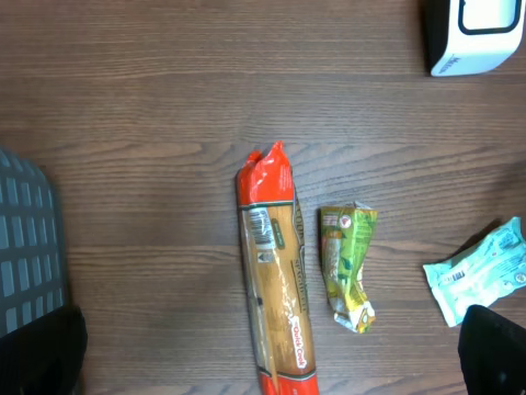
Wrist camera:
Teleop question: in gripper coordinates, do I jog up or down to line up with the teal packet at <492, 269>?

It's down in the gripper's frame.

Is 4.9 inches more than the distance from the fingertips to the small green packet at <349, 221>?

No.

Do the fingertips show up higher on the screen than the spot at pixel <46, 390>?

Yes.

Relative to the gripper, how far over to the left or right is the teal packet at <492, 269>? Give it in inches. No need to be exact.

I'd say 10 inches right.

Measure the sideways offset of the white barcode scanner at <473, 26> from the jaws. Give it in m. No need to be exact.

Close to 0.23 meters right.

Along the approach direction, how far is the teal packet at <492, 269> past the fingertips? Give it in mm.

The teal packet at <492, 269>: 267 millimeters.

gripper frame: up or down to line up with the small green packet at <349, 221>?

Shift down.

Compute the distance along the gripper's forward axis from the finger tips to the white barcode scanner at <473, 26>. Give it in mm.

Approximately 369 millimeters.

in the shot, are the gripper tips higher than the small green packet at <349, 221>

No.

